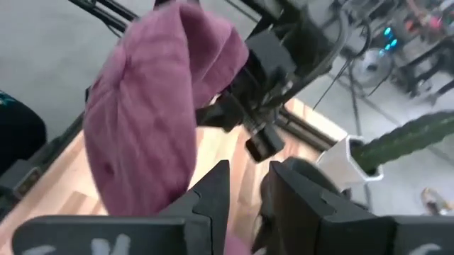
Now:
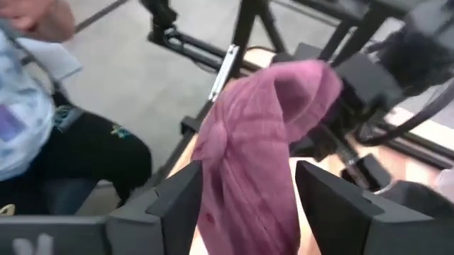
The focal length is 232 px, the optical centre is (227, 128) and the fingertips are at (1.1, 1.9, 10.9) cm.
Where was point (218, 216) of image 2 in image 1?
[116, 157]
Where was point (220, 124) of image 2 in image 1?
[120, 46]
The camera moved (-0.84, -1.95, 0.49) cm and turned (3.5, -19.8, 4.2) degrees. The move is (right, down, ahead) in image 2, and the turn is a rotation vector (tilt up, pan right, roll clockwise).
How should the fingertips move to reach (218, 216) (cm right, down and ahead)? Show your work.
Match in image 1: (116, 157)
Lens distortion: small
Corrected for the turn = (116, 157) rotated by (-3.5, 19.8, -4.2) degrees = (206, 173)
Shift in y = 173 - 216 = -43 px
Pixels from centre = 173 - 128 = 45 px
Depth = (focal length * move down - pixels from centre * move ahead) / shift = (232 * (-1.95) - 45 * 0.49) / (-43) = (-452.4 - 22.05) / (-43) = -474.45 / (-43) = 11.0 cm
Right of the camera = (x - centre x) * depth / focal length = (218 - 227) * 11.0 / 232 = -0.4 cm
Down from the camera = (y - centre y) * depth / focal length = (216 - 128) * 11.0 / 232 = 4.2 cm
Offset = (right, down, depth) - fingertips = (-0.4, 4.2, 11.0) - (1.1, 1.9, 10.9) = (-1.5, 2.3, 0.1) cm
Between the fingers? no
